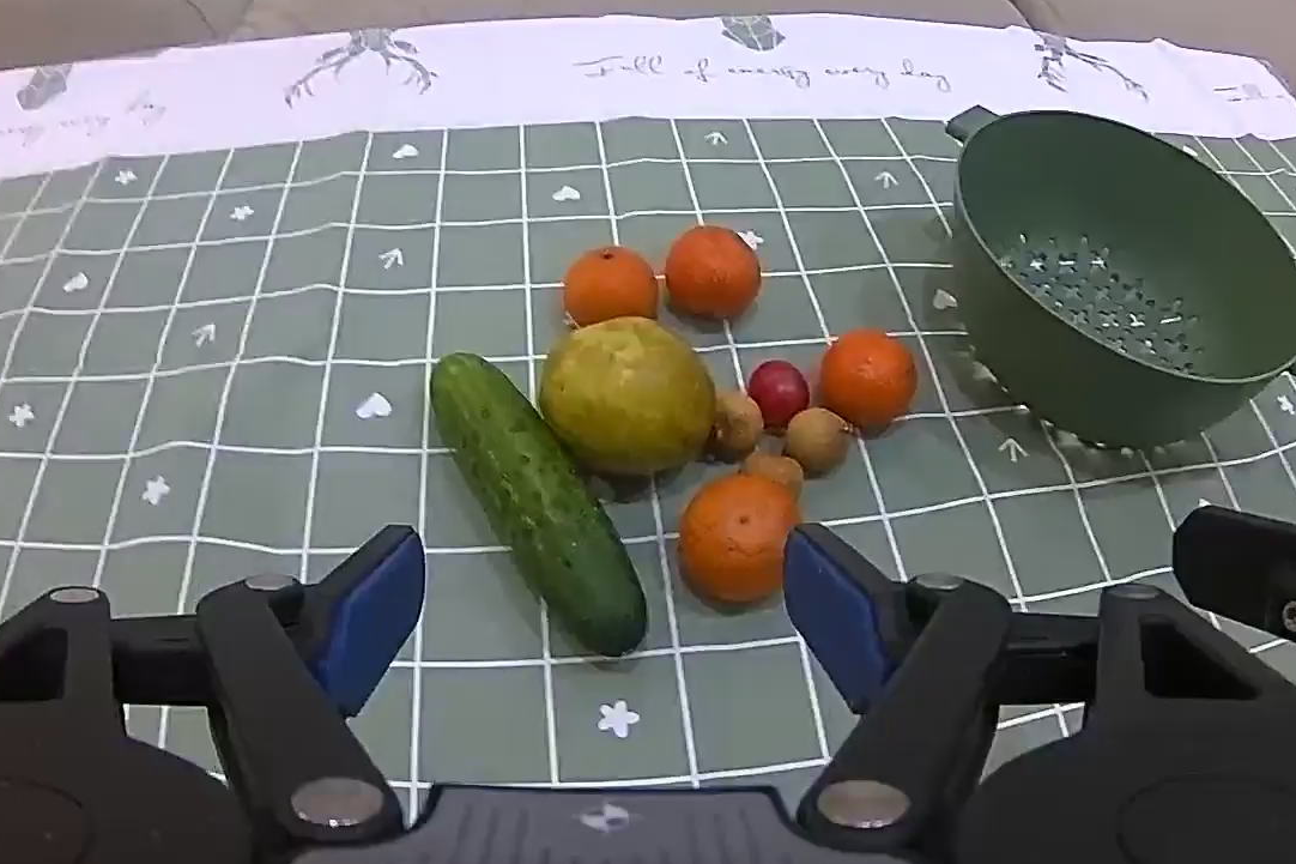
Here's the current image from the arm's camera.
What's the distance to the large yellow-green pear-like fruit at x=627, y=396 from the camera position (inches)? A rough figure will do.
about 13 in
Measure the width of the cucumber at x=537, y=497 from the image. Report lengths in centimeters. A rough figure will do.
about 4 cm
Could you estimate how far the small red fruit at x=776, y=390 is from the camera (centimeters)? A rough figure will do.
about 37 cm
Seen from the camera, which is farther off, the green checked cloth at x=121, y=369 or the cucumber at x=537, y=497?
the green checked cloth
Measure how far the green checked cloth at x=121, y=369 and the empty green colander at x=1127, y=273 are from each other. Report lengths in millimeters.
about 542 mm
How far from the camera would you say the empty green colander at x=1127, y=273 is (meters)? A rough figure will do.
about 0.45 m
